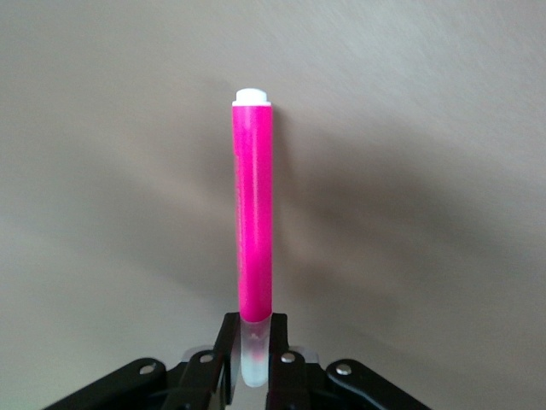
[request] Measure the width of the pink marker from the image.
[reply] roughly 0.014 metres
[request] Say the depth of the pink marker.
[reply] roughly 0.132 metres
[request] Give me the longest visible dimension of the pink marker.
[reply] roughly 0.132 metres
